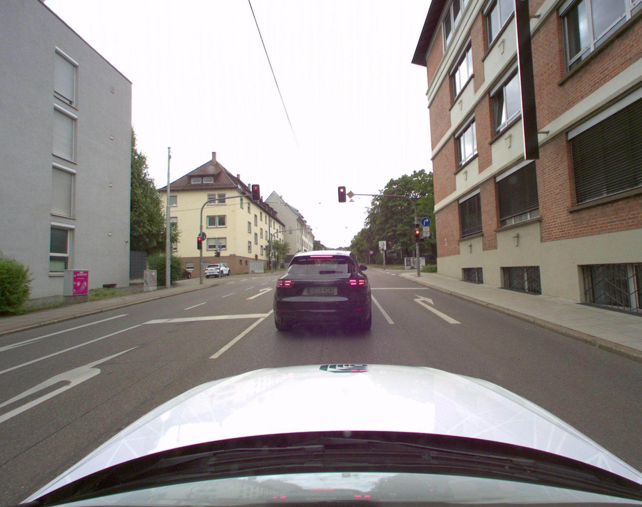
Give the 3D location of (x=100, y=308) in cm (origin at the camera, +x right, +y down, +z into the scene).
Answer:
(-770, 191, 1082)

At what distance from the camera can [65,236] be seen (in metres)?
15.0

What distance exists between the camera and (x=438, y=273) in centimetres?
1912

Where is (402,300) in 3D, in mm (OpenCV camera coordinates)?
(2832, 1595, 9899)

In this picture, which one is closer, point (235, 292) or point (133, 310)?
point (133, 310)

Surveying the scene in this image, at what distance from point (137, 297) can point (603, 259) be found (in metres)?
16.5

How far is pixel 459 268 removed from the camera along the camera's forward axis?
15.6m

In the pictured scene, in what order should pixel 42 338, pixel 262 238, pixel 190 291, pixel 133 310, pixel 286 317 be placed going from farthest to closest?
pixel 262 238 > pixel 190 291 > pixel 133 310 > pixel 42 338 > pixel 286 317

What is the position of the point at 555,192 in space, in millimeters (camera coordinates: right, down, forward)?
(7040, -1789, 8293)

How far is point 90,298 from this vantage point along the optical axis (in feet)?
43.2

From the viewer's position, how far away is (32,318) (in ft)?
30.8

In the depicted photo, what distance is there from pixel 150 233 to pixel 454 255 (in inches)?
777

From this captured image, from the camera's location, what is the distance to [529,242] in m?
9.56

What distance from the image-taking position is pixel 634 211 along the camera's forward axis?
5985 millimetres

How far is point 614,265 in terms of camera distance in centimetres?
665

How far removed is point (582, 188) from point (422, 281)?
896 centimetres

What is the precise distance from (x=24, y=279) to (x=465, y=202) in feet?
59.6

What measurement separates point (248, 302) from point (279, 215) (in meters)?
61.0

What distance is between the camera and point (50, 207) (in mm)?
13986

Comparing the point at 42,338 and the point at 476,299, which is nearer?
the point at 42,338

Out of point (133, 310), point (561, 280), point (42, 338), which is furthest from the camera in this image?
point (133, 310)

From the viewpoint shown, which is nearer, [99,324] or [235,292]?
[99,324]

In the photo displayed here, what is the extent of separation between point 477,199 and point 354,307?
11.4m
